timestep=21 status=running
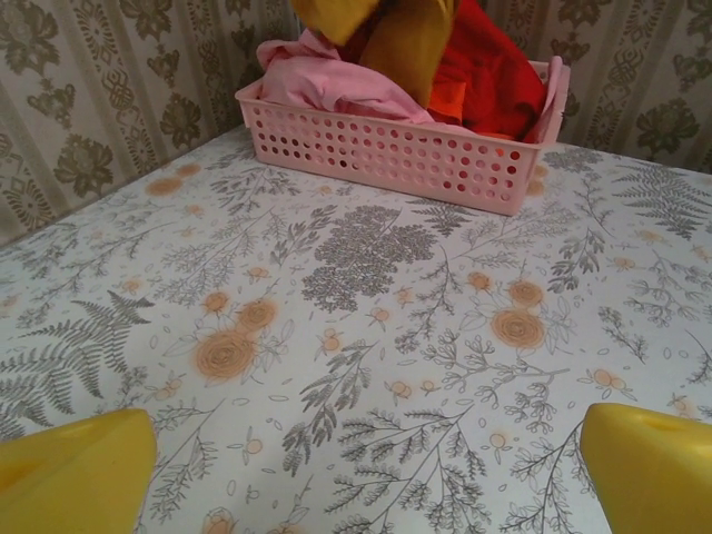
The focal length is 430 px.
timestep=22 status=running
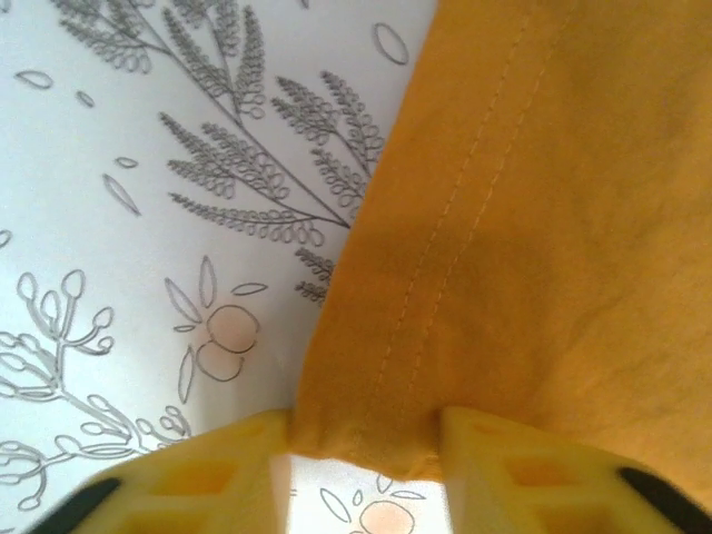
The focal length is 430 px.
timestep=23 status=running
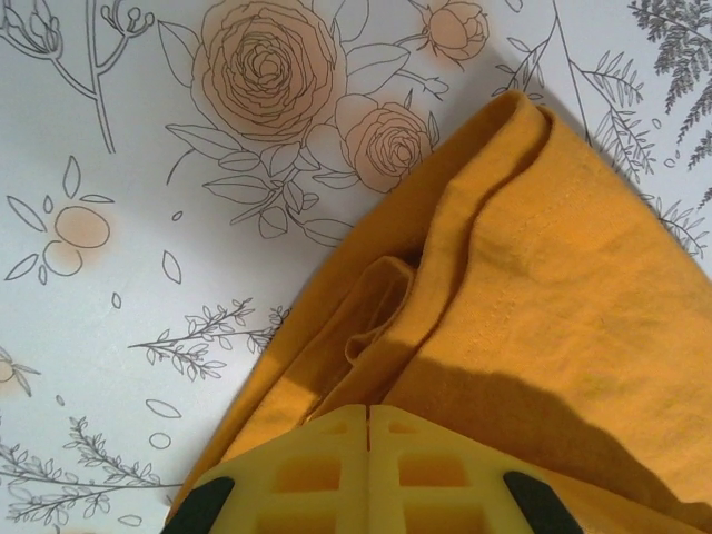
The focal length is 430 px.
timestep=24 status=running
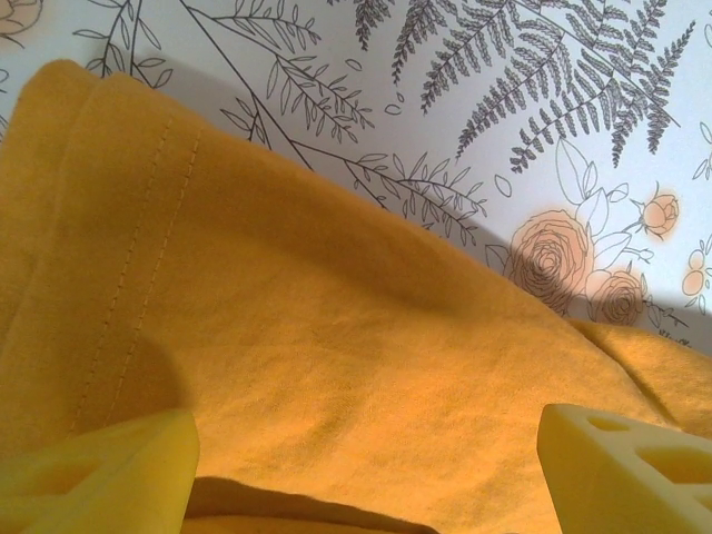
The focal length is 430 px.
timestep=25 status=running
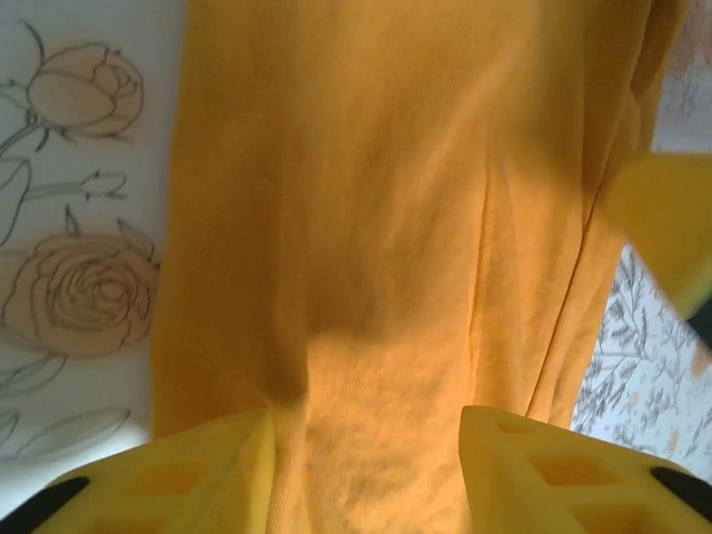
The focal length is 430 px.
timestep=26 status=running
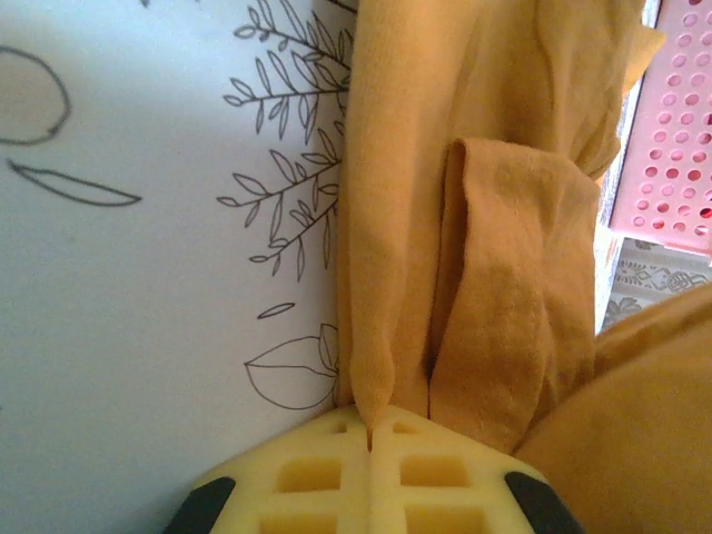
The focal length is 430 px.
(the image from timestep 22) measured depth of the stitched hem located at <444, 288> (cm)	9
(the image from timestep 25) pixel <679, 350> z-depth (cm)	27
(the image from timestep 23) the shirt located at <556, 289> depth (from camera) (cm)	14
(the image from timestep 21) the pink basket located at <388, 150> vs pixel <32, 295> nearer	pixel <32, 295>
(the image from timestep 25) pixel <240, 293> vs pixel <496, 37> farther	pixel <496, 37>
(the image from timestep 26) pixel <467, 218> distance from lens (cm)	9
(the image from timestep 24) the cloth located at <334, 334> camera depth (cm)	11
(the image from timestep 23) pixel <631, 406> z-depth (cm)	16
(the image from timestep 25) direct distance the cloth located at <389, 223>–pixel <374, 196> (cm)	1
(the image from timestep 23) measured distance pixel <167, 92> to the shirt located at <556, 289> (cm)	13
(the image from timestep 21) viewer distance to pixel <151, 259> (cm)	40
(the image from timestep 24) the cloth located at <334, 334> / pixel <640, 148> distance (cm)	14
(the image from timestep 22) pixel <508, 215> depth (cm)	8
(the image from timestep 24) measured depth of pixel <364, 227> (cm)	11
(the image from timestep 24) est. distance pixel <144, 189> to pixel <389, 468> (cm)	10
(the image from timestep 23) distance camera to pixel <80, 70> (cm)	11
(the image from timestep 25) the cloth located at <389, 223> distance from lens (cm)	12
